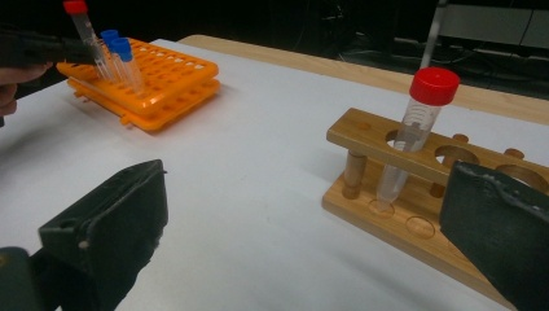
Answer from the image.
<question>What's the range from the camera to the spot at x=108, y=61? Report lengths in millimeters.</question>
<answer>343 mm</answer>
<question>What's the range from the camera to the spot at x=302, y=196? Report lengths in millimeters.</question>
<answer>258 mm</answer>
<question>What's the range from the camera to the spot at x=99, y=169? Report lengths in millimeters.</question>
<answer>309 mm</answer>
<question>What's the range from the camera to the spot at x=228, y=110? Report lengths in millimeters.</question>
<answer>375 mm</answer>
